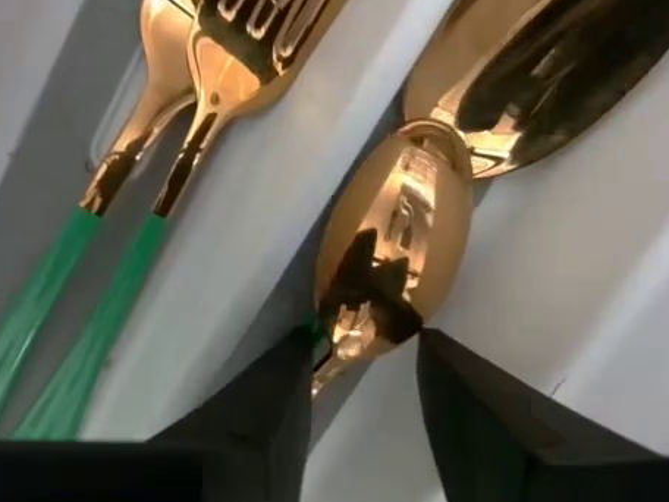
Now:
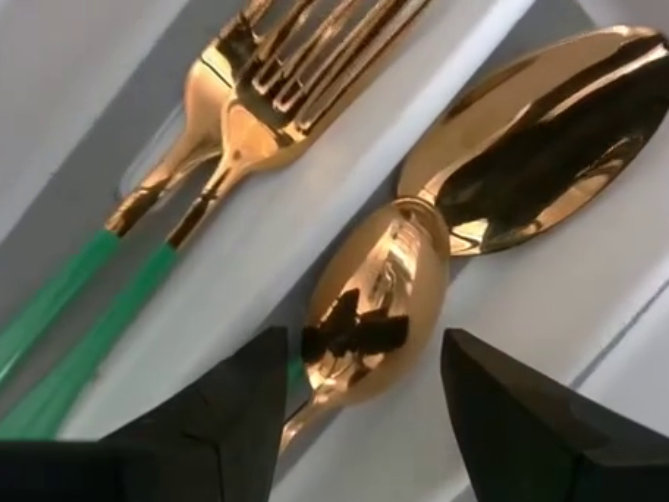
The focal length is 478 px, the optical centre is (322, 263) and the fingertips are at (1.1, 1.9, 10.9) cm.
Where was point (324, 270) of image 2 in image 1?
[335, 216]
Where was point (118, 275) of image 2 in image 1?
[108, 255]
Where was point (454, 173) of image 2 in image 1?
[472, 82]
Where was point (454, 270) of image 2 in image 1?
[477, 194]
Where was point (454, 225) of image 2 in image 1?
[475, 143]
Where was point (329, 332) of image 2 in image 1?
[344, 282]
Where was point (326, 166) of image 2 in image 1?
[319, 97]
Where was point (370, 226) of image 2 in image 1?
[378, 160]
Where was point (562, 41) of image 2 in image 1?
out of view
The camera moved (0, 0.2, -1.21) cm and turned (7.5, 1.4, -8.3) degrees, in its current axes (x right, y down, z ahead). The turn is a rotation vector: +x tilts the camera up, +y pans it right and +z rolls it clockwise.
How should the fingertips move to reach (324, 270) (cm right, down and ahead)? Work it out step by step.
Same point in image 1: (335, 216)
Lens distortion: small
Corrected for the turn = (335, 216) rotated by (-7.5, -1.4, 8.3) degrees = (325, 280)
Parallax in y = 280 − 270 = 10 px
Pixels from centre = 280 − 263 = 17 px
Depth = (focal length × move down − pixels from centre × move ahead) / parallax = (478 × 0.2 − 17 × (-1.21)) / 10 = (95.6 − (-20.57)) / 10 = 116.17 / 10 = 11.6 cm
Right of the camera = (x − centre x) × depth / focal length = (324 − 322) × 11.6 / 478 = 0.0 cm
Down from the camera = (y − centre y) × depth / focal length = (270 − 263) × 11.6 / 478 = 0.2 cm
From the fingertips = (right, down, depth) − fingertips = (0.0, 0.2, 11.6) − (1.1, 1.9, 10.9) = (-1.1, -1.7, 0.7) cm
Between the fingers? maybe
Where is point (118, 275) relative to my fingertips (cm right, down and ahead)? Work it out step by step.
Same point in image 1: (108, 255)
Lens distortion: small
Corrected for the turn = (108, 255) rotated by (-7.5, -1.4, 8.3) degrees = (92, 286)
Parallax in x = 92 − 118 = -26 px
Pixels from centre = 92 − 322 = -230 px
Depth = (focal length × move right − pixels from centre × move ahead) / parallax = (478 × 0 − (-230) × (-1.21)) / (-26) = (0 − 278.3) / (-26) = -278.3 / (-26) = 10.7 cm
Right of the camera = (x − centre x) × depth / focal length = (118 − 322) × 10.7 / 478 = -4.6 cm
Down from the camera = (y − centre y) × depth / focal length = (275 − 263) × 10.7 / 478 = 0.3 cm
From the fingertips = (right, down, depth) − fingertips = (-4.6, 0.3, 10.7) − (1.1, 1.9, 10.9) = (-5.7, -1.6, -0.2) cm
Between the fingers? no
